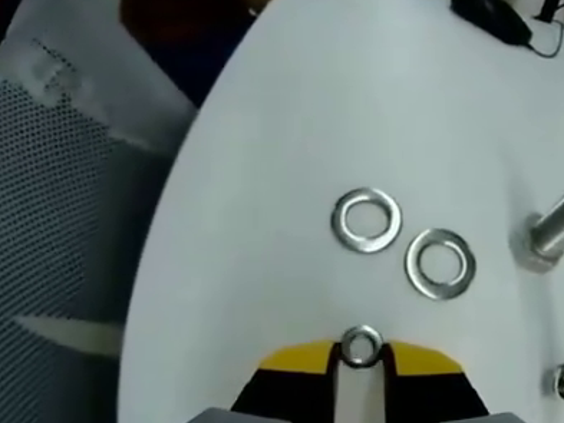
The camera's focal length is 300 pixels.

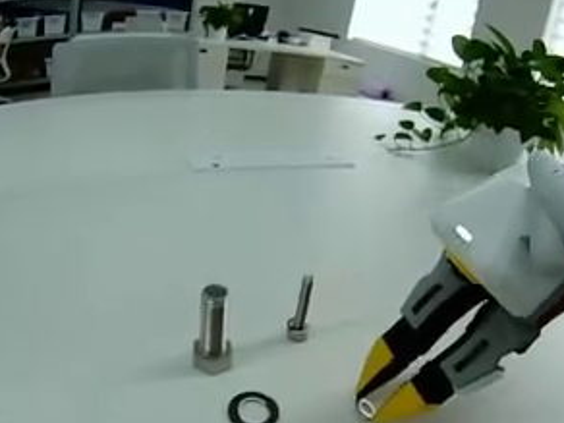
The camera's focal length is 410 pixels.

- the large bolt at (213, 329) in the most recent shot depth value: 0.276 metres.
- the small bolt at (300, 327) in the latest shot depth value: 0.332 metres.
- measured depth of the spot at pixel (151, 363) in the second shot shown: 0.286 metres.
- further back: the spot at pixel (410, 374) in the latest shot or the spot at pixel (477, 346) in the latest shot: The spot at pixel (410, 374) in the latest shot.
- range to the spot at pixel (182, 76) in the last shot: 1.129 metres.
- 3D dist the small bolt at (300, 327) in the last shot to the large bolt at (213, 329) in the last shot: 0.086 metres.
